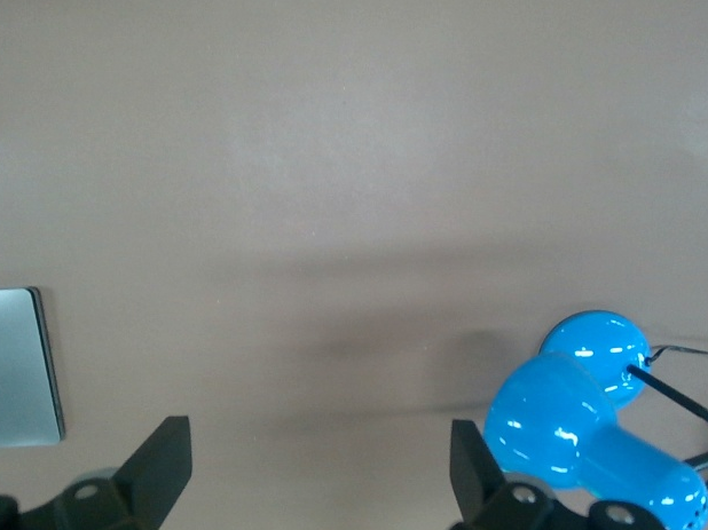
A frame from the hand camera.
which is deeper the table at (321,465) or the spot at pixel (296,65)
The table at (321,465), I'd say.
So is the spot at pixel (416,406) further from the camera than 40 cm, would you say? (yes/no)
yes
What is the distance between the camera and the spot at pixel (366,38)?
About 0.509 m.
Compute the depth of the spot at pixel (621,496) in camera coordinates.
Approximately 0.289 m.
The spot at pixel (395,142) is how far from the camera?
That's 0.527 m.
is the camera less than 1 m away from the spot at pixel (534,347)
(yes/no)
yes
